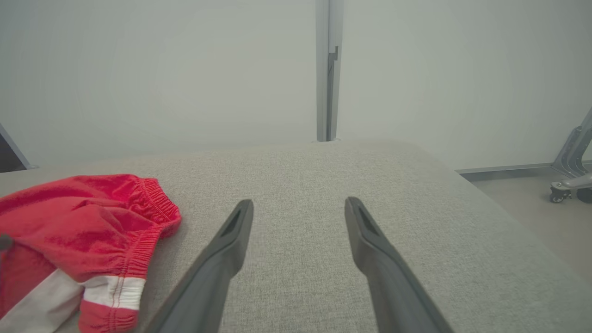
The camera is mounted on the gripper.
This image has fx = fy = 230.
Input: what is distance of point (256, 249) to the camera
Report lengths in m.
Output: Close to 0.217 metres.
Input: Checking: how far is point (473, 131) from my camera right now? Report lengths in m.
Output: 0.798 metres, roughly.
Input: am i right that point (478, 227) is further from camera than point (59, 100)
Yes or no?
Output: no
Input: Relative to the camera, is point (247, 140) nearer than point (227, 63)? Yes or no?
Output: no
